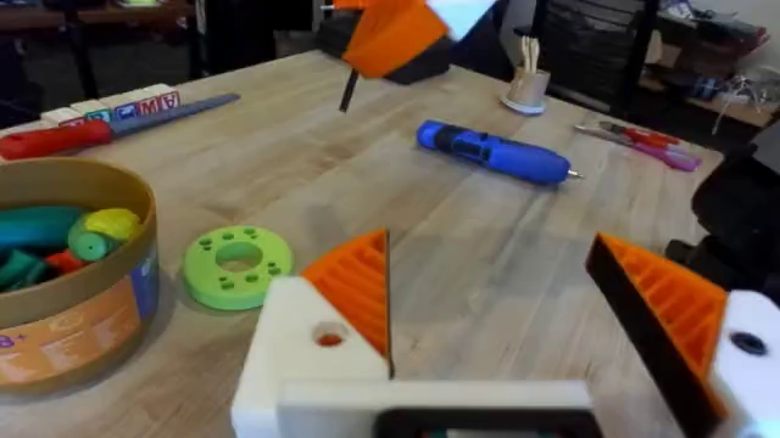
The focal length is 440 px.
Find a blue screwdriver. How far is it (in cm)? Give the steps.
Location: (516, 158)
Edges: (494, 170), (504, 139)
Apparent size = sqrt((504 - 494)^2 + (170 - 139)^2) = 33 px
Real size: about 4.3 cm
Distance = focal length * real size / apparent size = 440 * 4.3 / 33 = 57.3 cm
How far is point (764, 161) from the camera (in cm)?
33.4
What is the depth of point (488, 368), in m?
0.34
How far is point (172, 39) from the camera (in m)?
3.27
